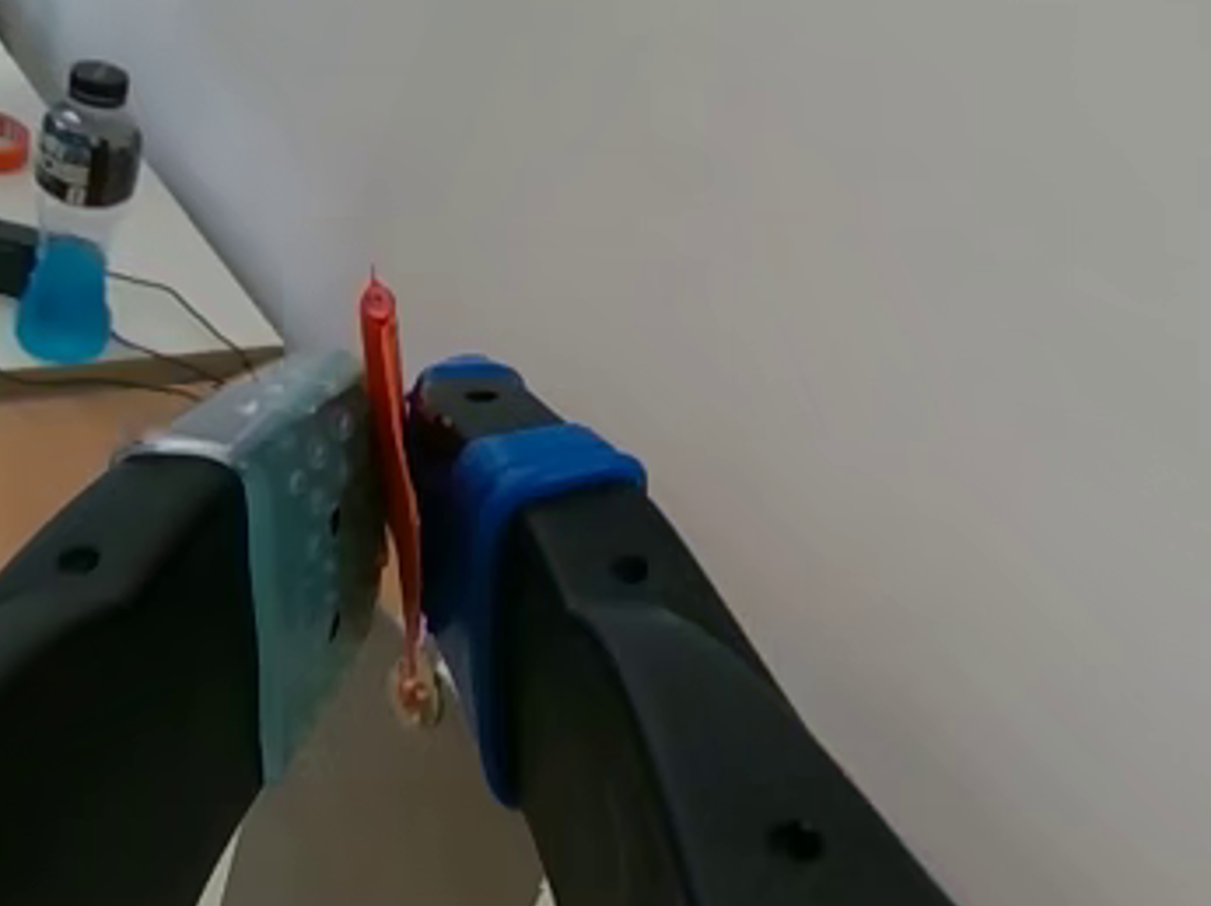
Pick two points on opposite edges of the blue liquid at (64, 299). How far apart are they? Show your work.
Real size ≈ 9.4 cm
Edges: (64, 236), (64, 362)
Size in pixels = 362 − 236 = 126 px
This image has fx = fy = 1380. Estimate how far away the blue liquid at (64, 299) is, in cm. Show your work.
Depth = focal length × real size ÷ size in pixels = 1380 × 9.4 ÷ 126 = 103.0 cm
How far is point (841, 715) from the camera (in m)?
0.72
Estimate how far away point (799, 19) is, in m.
0.70
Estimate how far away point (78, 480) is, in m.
0.93
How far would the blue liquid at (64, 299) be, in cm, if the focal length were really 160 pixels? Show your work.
Depth = focal length × real size ÷ size in pixels = 160 × 9.4 ÷ 126 = 11.9 cm
